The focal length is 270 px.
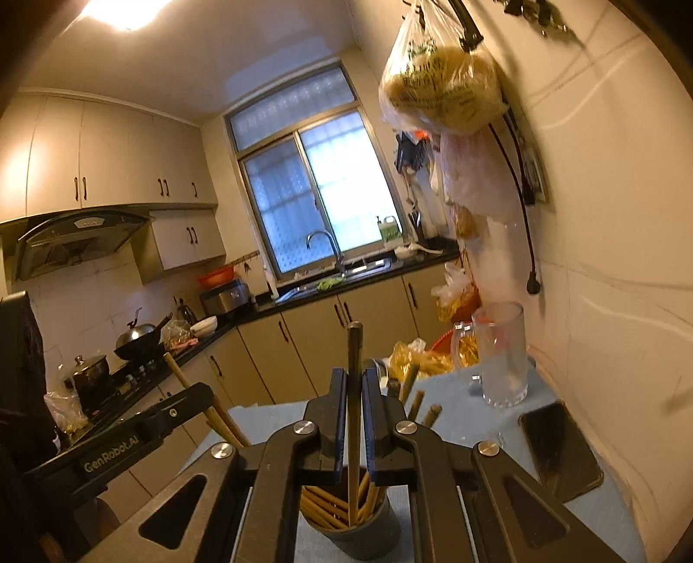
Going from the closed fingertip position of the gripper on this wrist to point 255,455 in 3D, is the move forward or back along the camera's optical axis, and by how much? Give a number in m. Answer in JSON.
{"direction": "back", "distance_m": 0.060}

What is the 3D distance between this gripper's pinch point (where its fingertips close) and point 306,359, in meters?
1.55

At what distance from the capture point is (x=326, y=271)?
1977mm

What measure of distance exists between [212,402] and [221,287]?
5.175 feet

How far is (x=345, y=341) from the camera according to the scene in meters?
1.54

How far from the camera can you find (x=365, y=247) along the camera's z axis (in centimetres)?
200.2

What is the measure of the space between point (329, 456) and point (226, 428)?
0.430ft

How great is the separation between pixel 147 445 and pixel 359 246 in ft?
6.65

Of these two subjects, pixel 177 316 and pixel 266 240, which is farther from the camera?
pixel 266 240

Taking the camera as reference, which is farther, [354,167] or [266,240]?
[266,240]

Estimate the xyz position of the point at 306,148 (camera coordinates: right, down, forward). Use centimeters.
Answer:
(-35.6, -127.1, 186.5)

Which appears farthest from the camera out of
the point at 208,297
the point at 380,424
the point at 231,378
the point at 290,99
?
the point at 290,99

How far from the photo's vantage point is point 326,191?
1.95 m

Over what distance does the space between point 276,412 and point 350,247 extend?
1658mm

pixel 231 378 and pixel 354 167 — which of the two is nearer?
pixel 231 378

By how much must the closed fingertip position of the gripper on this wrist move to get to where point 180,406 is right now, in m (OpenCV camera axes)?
(-0.106, 0.025, 0.002)

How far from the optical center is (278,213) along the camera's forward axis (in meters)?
2.08

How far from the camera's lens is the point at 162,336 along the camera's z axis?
1338mm

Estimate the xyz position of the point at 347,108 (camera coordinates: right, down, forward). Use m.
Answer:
(-0.031, -1.551, 1.680)

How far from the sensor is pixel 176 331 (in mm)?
1369

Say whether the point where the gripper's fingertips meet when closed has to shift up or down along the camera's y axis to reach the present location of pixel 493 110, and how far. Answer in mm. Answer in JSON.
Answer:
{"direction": "up", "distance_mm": 384}

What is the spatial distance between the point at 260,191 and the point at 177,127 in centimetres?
99.0

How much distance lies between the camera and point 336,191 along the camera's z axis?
1.94m

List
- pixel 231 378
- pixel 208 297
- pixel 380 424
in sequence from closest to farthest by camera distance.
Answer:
pixel 380 424 → pixel 231 378 → pixel 208 297

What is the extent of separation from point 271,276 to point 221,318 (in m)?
0.48

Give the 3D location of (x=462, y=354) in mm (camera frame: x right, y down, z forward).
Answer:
(376, 164, 834)

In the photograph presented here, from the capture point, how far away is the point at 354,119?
1739 mm
